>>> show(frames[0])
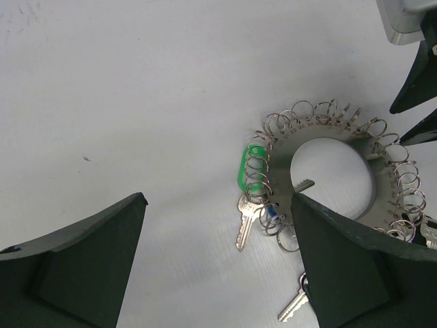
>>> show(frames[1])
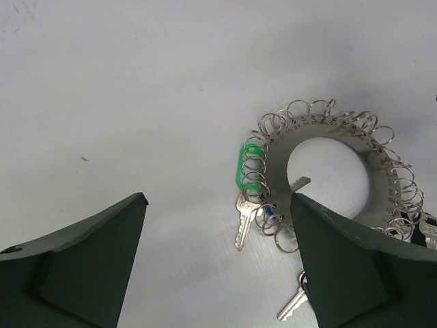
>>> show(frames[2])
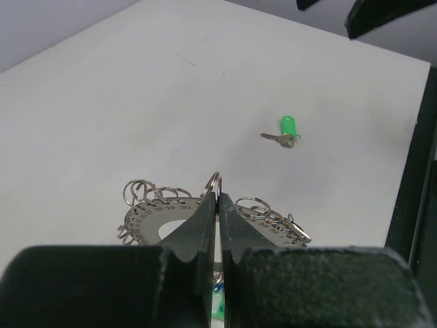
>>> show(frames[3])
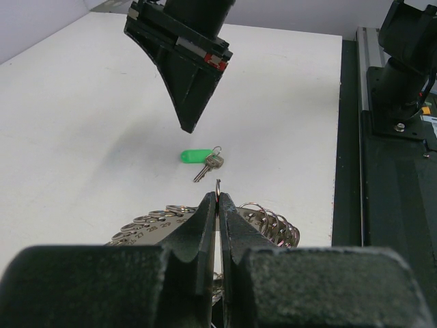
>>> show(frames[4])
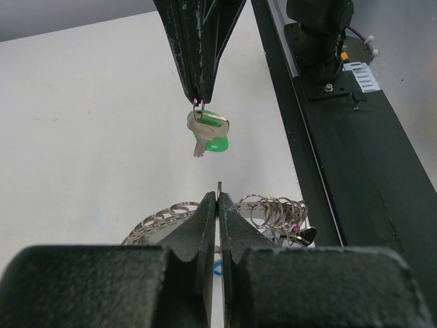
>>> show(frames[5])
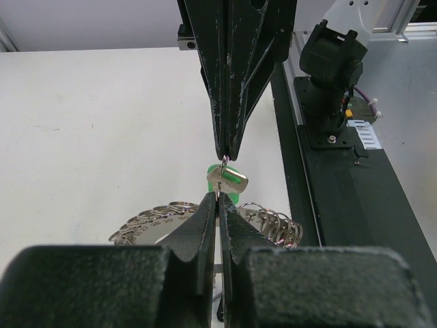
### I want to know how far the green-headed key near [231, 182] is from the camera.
15.9 cm.

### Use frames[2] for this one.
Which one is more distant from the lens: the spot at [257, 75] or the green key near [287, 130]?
The spot at [257, 75].

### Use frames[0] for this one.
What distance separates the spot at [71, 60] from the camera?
27.4 cm.

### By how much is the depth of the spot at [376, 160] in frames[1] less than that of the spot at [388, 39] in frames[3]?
11.3 cm.

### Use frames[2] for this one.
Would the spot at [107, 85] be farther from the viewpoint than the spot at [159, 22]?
No.

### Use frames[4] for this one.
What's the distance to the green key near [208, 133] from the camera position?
16.1 cm.

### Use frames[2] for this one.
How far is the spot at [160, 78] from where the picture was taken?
50.6 cm.

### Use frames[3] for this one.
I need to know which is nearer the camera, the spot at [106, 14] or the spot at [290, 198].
The spot at [290, 198].

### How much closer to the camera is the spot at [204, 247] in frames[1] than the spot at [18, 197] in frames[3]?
10.4 cm.

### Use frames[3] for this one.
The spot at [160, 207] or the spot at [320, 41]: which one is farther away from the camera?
The spot at [320, 41].

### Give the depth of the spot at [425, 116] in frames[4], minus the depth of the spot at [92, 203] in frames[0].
16.9 cm.

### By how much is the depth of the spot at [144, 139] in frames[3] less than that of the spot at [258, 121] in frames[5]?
9.9 cm.

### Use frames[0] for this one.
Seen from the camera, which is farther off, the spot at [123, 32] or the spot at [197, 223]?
The spot at [123, 32].

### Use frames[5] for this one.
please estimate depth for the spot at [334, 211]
37.5 cm.

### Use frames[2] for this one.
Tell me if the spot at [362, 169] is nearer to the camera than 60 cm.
Yes.

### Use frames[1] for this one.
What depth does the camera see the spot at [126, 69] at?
27.5 cm.

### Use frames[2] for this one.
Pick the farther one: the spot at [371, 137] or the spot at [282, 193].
The spot at [371, 137].

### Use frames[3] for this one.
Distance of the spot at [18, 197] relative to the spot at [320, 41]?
64.7 cm.

